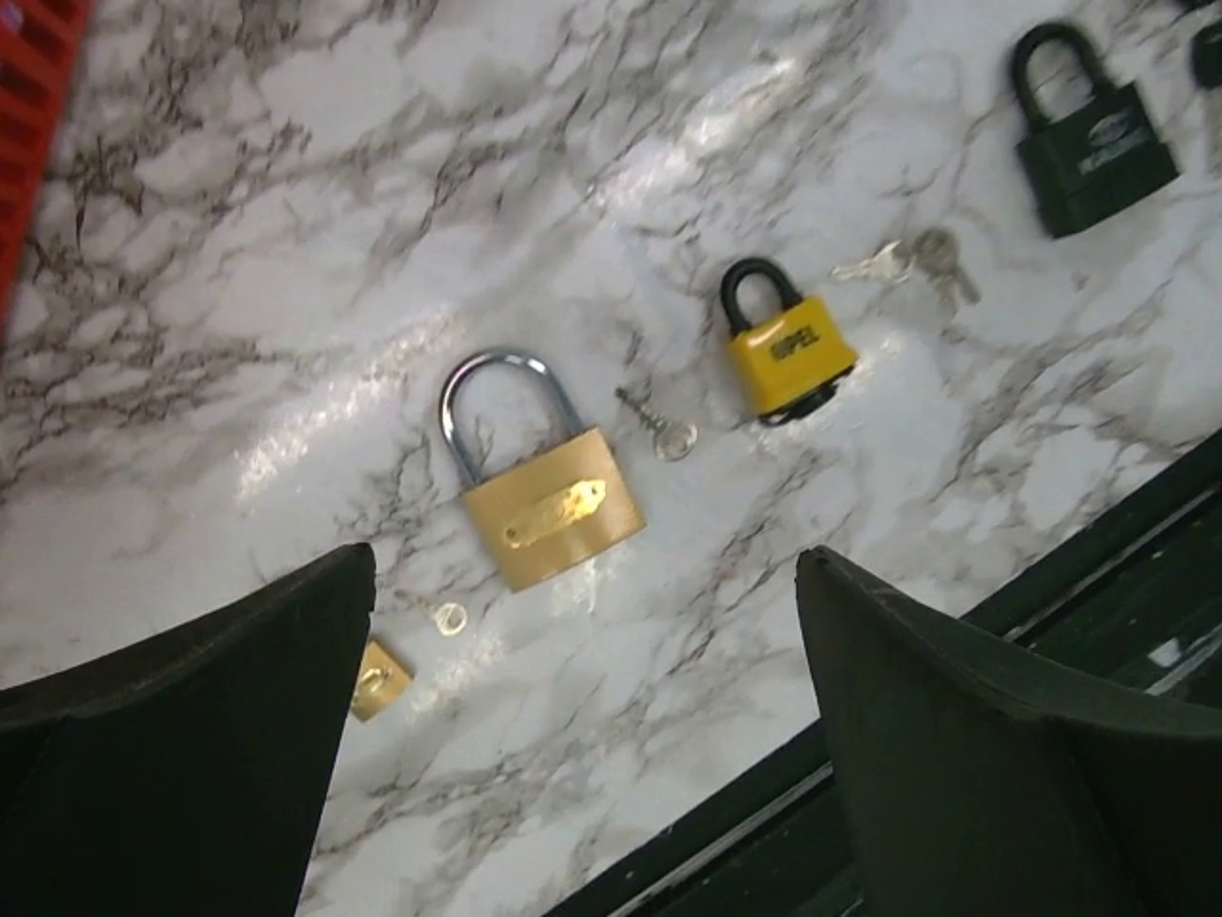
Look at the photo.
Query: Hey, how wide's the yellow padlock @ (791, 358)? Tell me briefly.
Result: Something like 45 mm.
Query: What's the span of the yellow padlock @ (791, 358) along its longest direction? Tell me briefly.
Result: Roughly 70 mm at its longest.
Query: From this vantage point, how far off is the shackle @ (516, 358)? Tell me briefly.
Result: 325 mm from the camera.
